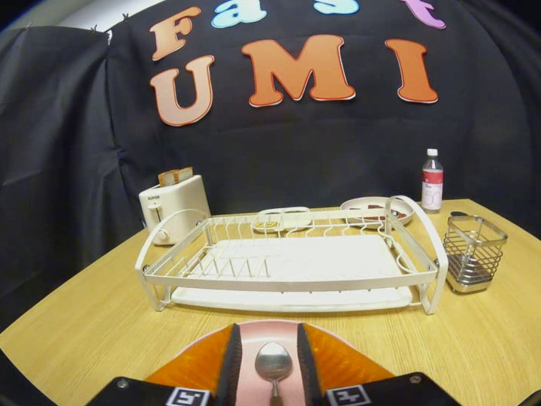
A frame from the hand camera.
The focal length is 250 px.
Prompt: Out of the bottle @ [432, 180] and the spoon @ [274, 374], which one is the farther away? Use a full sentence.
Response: From the camera's viewpoint, the farther of the bottle @ [432, 180] and the spoon @ [274, 374] is the bottle.

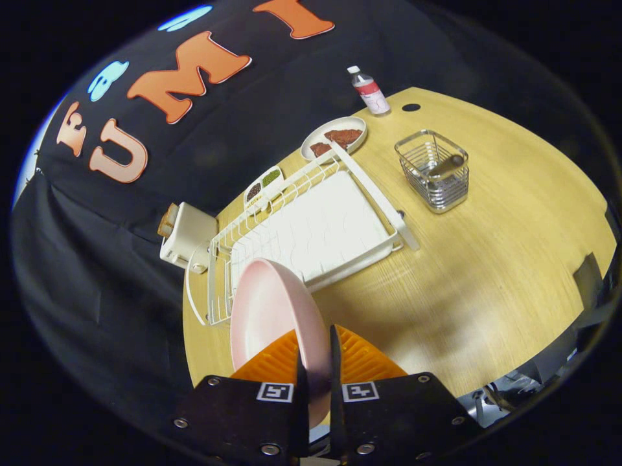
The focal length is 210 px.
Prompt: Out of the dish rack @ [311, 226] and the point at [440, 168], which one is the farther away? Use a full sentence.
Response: From the camera's viewpoint, the farther of the dish rack @ [311, 226] and the point at [440, 168] is the dish rack @ [311, 226].

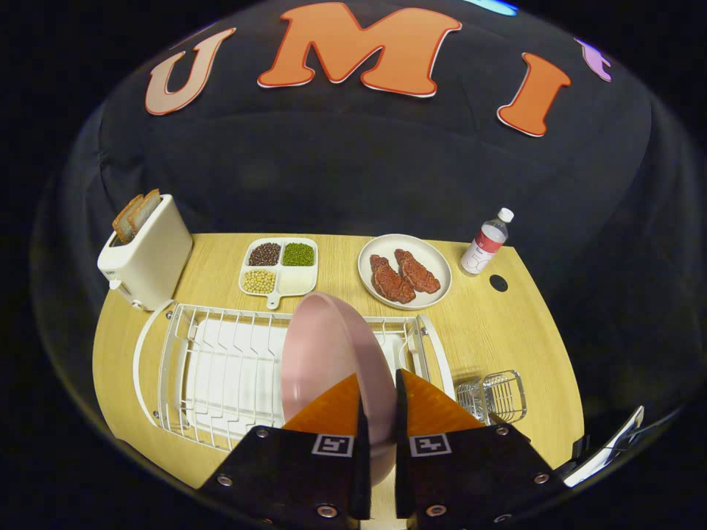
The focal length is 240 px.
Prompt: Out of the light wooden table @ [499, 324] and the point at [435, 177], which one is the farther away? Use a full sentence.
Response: From the camera's viewpoint, the farther of the light wooden table @ [499, 324] and the point at [435, 177] is the point at [435, 177].

